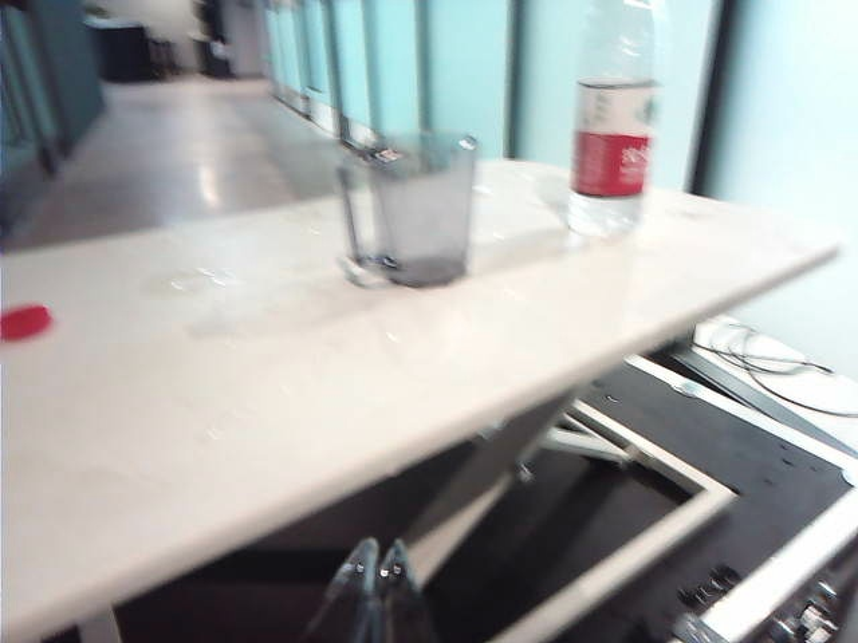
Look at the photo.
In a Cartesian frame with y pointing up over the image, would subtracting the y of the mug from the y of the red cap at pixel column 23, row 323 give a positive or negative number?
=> negative
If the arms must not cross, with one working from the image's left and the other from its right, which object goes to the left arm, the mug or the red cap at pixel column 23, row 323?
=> the red cap
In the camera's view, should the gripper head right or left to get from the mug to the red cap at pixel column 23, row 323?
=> left
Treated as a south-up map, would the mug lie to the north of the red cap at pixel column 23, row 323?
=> no
